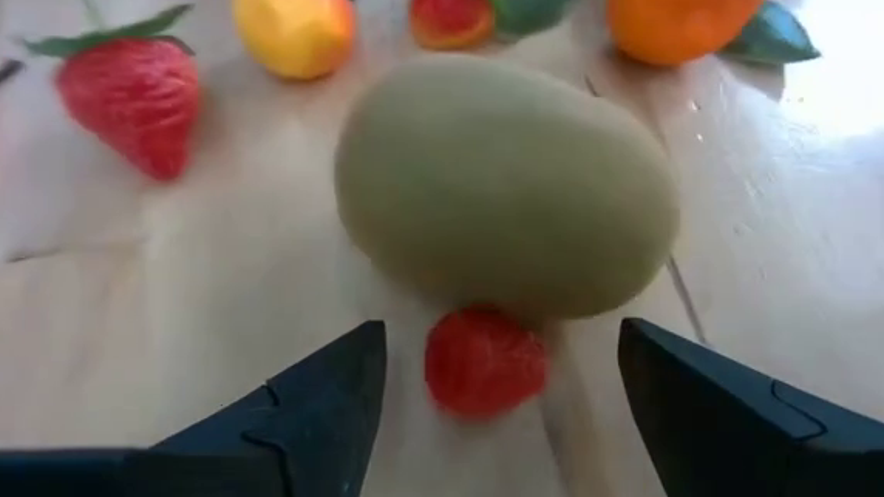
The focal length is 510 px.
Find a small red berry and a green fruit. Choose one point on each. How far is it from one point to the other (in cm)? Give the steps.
Small red berry: at (486, 354), depth: about 10.3 cm
Green fruit: at (506, 192), depth: about 9.1 cm
Gap across the image: about 3.2 cm
Depth gap = 10.3 - 9.1 = 1.2 cm
Distance = sqrt(gap across the image^2 + depth gap^2) = sqrt(3.2^2 + 1.2^2) = 3.4 cm
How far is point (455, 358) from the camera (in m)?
0.10
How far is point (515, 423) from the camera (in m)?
0.11
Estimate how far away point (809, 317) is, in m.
0.13
